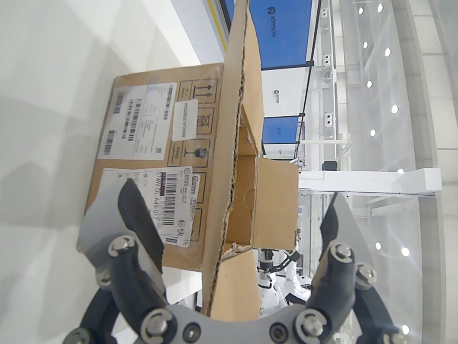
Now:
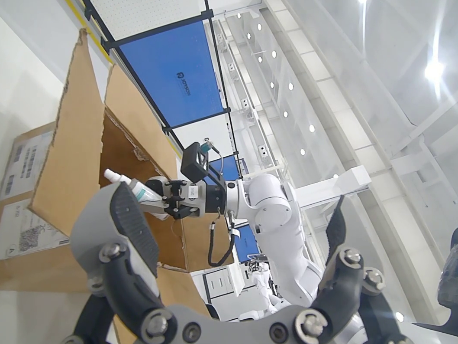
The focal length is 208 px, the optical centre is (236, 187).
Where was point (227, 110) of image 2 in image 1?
[310, 64]
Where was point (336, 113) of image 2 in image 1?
[433, 99]
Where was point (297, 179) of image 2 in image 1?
[355, 161]
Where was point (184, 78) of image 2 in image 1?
[274, 15]
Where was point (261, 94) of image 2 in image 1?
[348, 53]
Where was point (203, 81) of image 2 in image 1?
[292, 23]
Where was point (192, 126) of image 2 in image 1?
[266, 73]
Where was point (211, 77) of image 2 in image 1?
[304, 21]
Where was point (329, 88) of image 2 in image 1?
[434, 66]
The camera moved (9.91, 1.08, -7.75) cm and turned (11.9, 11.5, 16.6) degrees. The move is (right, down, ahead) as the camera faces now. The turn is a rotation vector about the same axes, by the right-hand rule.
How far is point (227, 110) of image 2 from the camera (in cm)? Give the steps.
Same point in image 1: (310, 64)
Lens distortion: small
With the camera's turn undone = (310, 64) rotated by (-11.9, -11.5, -16.6) degrees = (234, 111)
Shift in x = 234 - 227 = 7 px, too small to triangulate
Estimated depth ~ 338.5 cm
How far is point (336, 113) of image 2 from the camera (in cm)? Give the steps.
Same point in image 1: (433, 99)
Lens distortion: too large to triangulate
Estimated depth ~ 480.5 cm
